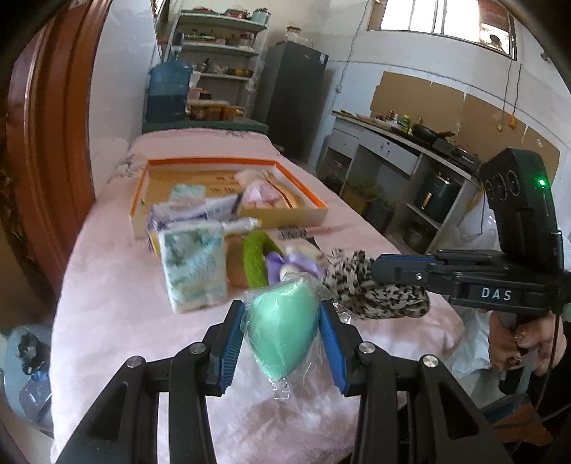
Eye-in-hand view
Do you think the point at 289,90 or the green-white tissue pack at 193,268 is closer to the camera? the green-white tissue pack at 193,268
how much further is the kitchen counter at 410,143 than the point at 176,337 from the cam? about 85.3cm
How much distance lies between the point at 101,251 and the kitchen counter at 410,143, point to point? about 141.1cm
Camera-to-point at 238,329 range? about 9.8cm
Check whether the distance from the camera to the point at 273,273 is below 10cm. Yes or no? no
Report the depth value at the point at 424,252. about 119.9cm
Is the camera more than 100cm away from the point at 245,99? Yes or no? yes
